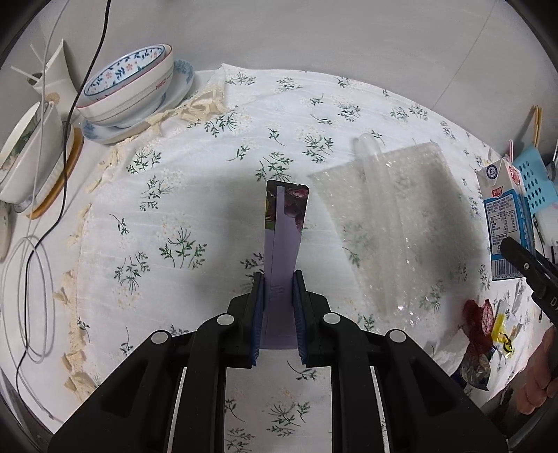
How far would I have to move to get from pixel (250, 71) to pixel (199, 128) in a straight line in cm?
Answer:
Around 15.5 centimetres.
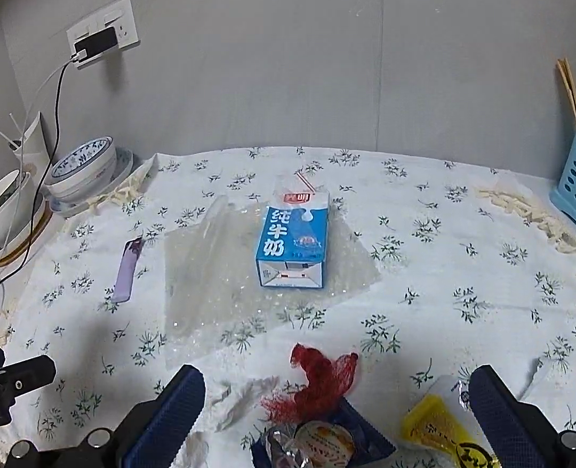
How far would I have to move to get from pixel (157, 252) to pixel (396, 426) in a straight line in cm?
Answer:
Around 34.1 centimetres.
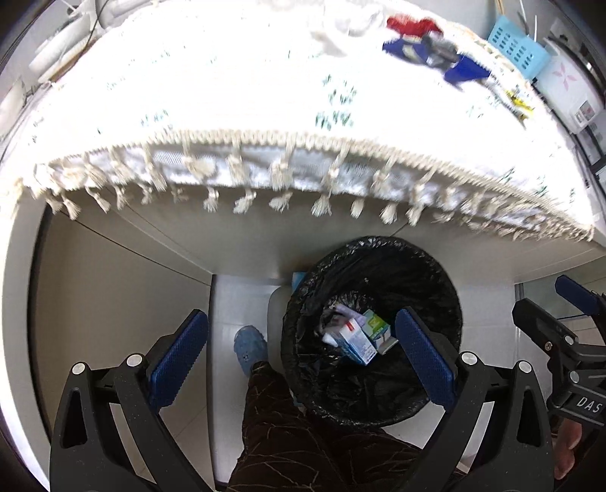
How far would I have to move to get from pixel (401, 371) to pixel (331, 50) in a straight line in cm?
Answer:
Around 48.3 centimetres.
